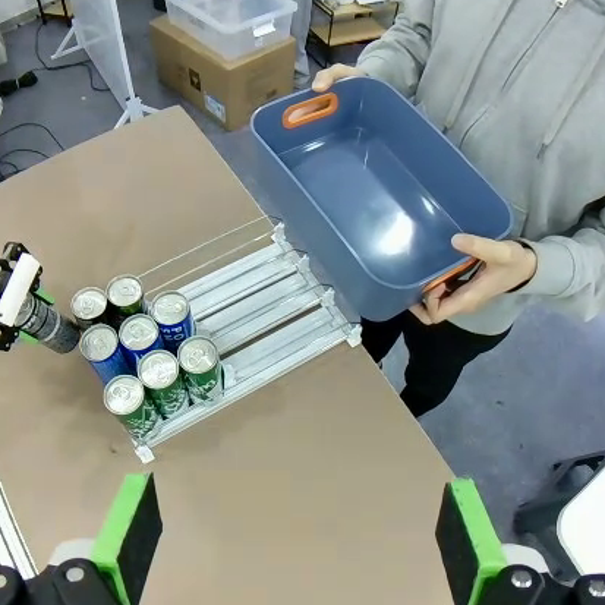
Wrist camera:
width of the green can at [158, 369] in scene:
4.4 centimetres
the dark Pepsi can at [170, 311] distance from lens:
67.5 centimetres
